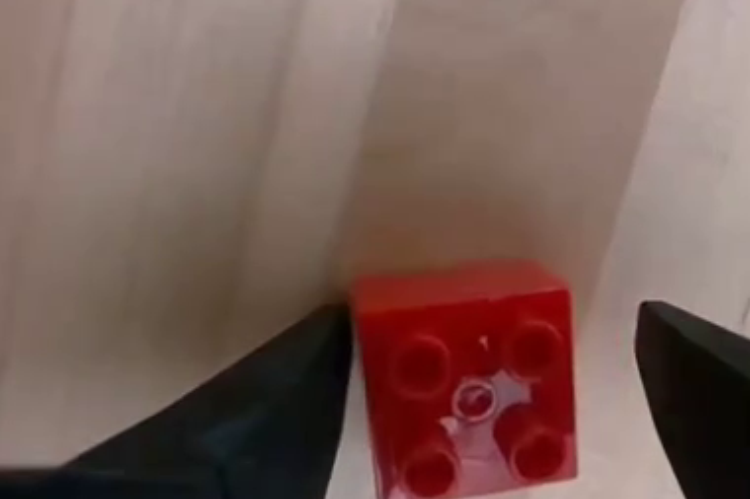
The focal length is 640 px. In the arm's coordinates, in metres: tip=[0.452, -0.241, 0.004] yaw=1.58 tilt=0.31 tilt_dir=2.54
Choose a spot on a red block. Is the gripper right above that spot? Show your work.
Red block: at (466, 381)
Spot straight below the gripper: (486, 344)
Offset right in the picture: about -0.006 m
Offset up in the picture: about -0.001 m
Picture right, in the arm's axes = (cos(yaw), sin(yaw)) = (cos(1.58), sin(1.58)) = (-0.009, 1.000)
Picture up, in the arm's axes = (-sin(yaw), cos(yaw)) = (-1.000, -0.009)
Move = offset right * picture right + offset up * picture up = -0.006 * (-0.009, 1.000) + (-0.001) * (-1.000, -0.009) = (0.001, -0.006) m
New position = tip + move = (0.452, -0.241) + (0.001, -0.006) = (0.453, -0.247) m
Distance to move = sqrt(0.001^2 + (-0.006)^2) = 0.006 m
Lined up (within 0.02 m)? 0.006 < 0.02, so yes
